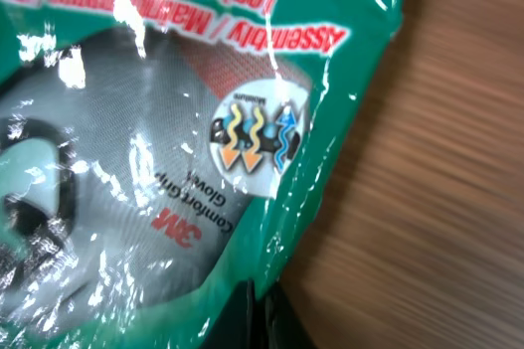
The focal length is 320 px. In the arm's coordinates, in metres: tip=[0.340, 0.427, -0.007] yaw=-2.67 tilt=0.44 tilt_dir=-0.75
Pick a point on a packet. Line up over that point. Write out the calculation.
Packet: pixel (148, 114)
Going straight down, the gripper lands at: (260, 292)
Gap right in the picture ≈ -0.034 m
Gap up in the picture ≈ 0.054 m
Picture right, in the arm's axes = (cos(yaw), sin(yaw)) = (cos(-2.67), sin(-2.67)) = (-0.891, -0.454)
Picture up, in the arm's axes = (-sin(yaw), cos(yaw)) = (0.454, -0.891)
Move = gap right × picture right + gap up × picture up = -0.034 × (-0.891, -0.454) + 0.054 × (0.454, -0.891) = (0.055, -0.033) m
New position = tip + move = (0.340, 0.427) + (0.055, -0.033) = (0.395, 0.394) m
Length of the move = √(0.055² + (-0.033)²) = 0.064 m
Already lined up (within 0.02 m)? 0.064 ≥ 0.02, so no
